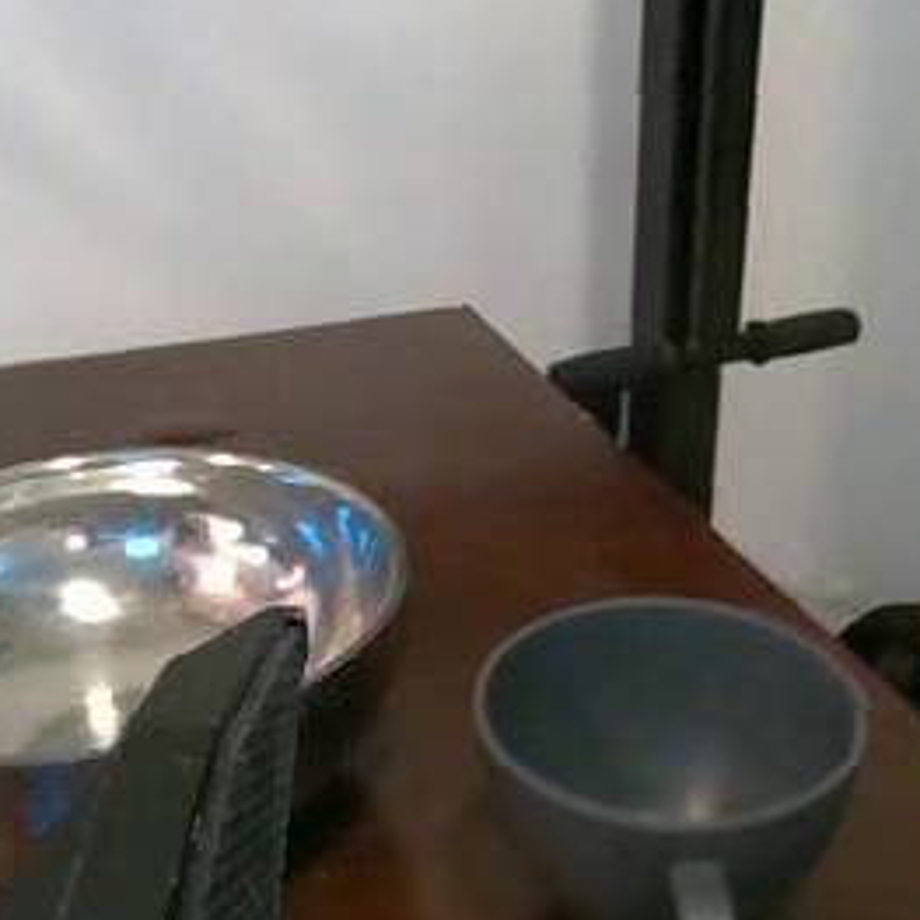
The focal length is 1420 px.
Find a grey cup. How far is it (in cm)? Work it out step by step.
Pixel: (673, 767)
Opposite edges: (489, 662), (812, 864)
Size in pixels = sqrt((812 - 489)^2 + (864 - 662)^2) = 381 px
Actual size ≈ 8.9 cm
Distance = focal length * actual size / size in pixels = 1420 * 8.9 / 381 = 33.2 cm
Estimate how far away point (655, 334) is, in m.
0.951
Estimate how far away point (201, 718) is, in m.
0.088
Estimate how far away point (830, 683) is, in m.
0.355
